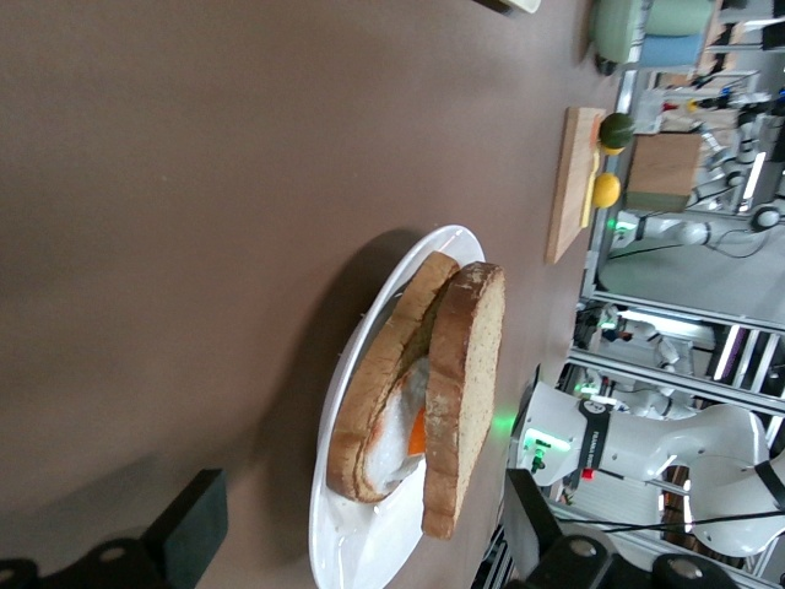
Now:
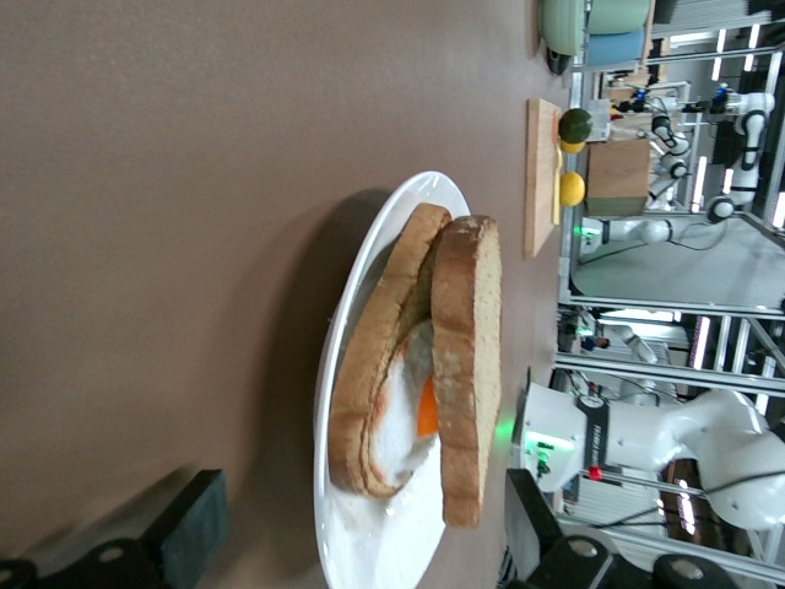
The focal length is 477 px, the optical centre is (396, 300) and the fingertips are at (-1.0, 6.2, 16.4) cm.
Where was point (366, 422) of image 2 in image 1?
[362, 445]
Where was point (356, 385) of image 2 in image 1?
[357, 413]
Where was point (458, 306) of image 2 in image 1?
[451, 358]
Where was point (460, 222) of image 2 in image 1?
[466, 275]
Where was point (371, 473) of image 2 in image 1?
[363, 484]
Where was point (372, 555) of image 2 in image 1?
[357, 547]
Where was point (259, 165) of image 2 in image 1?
[296, 224]
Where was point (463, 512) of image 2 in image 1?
[439, 525]
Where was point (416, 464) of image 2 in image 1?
[405, 474]
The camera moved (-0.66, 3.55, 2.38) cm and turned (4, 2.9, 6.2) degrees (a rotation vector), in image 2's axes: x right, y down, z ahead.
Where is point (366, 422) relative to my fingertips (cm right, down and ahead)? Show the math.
Same point in image 1: (362, 445)
Lens distortion: small
Corrected for the turn = (362, 445) rotated by (-4, -2.9, -6.2) degrees = (355, 487)
Parallax in y = 487 - 422 = 65 px
Pixels from centre = 487 - 300 = 187 px
Depth = (focal length × move down - pixels from centre × move ahead) / parallax = (477 × 3.55 - 187 × 2.38) / 65 = (1693.35 - 445.06) / 65 = 1248.29 / 65 = 19.2 cm
Right of the camera = (x - centre x) × depth / focal length = (366 - 396) × 19.2 / 477 = -1.2 cm
Down from the camera = (y - centre y) × depth / focal length = (422 - 300) × 19.2 / 477 = 4.9 cm
Offset = (right, down, depth) - fingertips = (-1.2, 4.9, 19.2) - (-1.0, 6.2, 16.4) = (-0.2, -1.3, 2.8) cm
Between the fingers? no
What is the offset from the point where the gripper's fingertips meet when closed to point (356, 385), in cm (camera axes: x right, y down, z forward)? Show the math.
Same point in image 1: (357, 413)
Lens distortion: small
Corrected for the turn = (357, 413) rotated by (-4, -2.9, -6.2) degrees = (346, 454)
Parallax in y = 454 - 385 = 69 px
Pixels from centre = 454 - 300 = 154 px
Depth = (focal length × move down - pixels from centre × move ahead) / parallax = (477 × 3.55 - 154 × 2.38) / 69 = (1693.35 - 366.52) / 69 = 1326.83 / 69 = 19.2 cm
Right of the camera = (x - centre x) × depth / focal length = (356 - 396) × 19.2 / 477 = -1.6 cm
Down from the camera = (y - centre y) × depth / focal length = (385 - 300) × 19.2 / 477 = 3.4 cm
Offset = (right, down, depth) - fingertips = (-1.6, 3.4, 19.2) - (-1.0, 6.2, 16.4) = (-0.6, -2.8, 2.8) cm
Between the fingers? no
